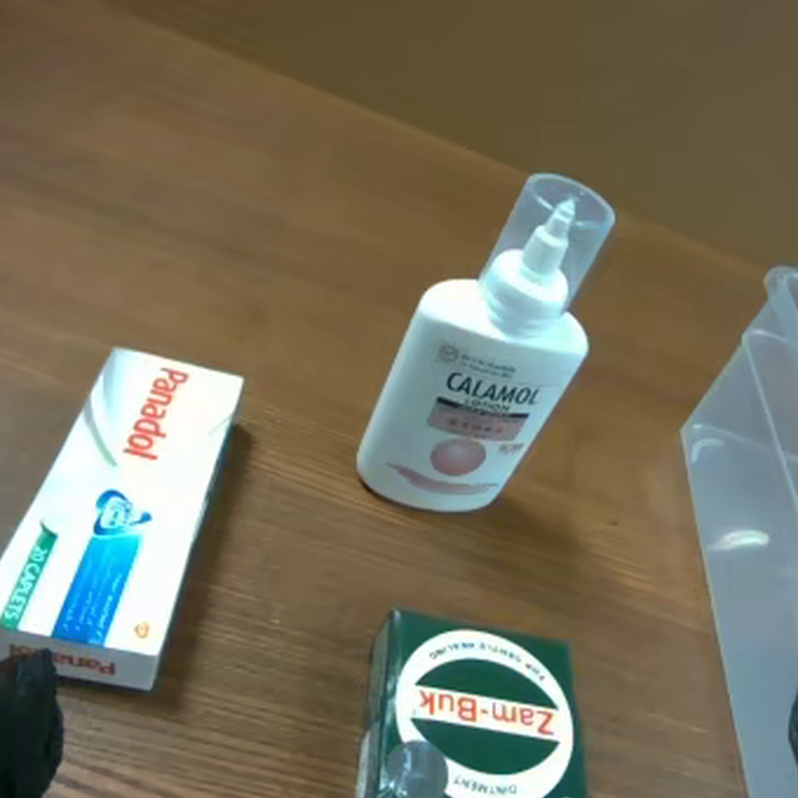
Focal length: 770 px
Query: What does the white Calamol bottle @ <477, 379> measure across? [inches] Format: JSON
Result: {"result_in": 2.4}
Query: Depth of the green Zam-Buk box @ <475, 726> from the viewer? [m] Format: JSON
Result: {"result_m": 0.224}
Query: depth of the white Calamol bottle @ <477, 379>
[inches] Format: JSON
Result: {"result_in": 10.2}
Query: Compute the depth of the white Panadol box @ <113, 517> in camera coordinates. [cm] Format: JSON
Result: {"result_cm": 23.4}
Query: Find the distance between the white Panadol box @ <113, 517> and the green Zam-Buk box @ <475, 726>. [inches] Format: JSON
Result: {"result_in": 5.0}
